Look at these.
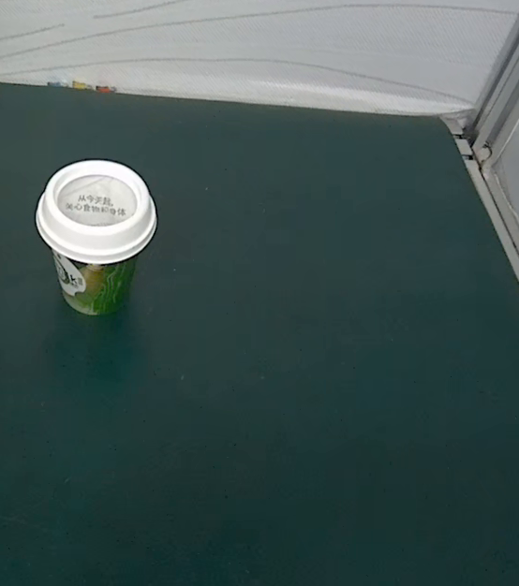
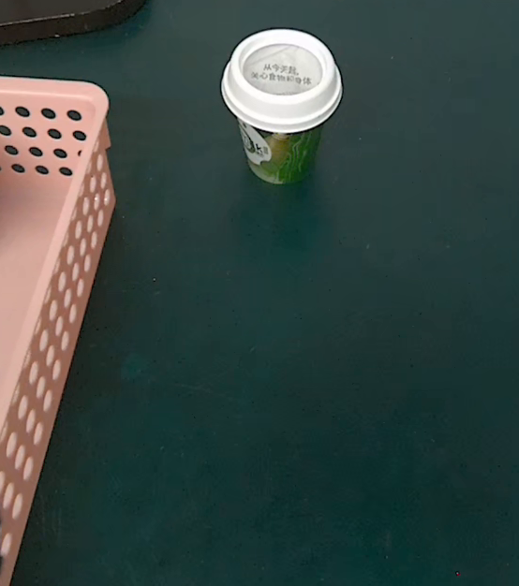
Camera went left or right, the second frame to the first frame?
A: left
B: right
B
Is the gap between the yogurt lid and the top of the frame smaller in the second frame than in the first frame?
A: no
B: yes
B
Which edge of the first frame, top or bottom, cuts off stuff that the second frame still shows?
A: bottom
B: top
A
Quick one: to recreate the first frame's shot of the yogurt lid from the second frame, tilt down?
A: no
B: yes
A
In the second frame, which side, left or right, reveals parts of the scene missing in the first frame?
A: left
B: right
A
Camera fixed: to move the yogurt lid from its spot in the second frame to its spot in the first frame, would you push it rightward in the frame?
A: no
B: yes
A
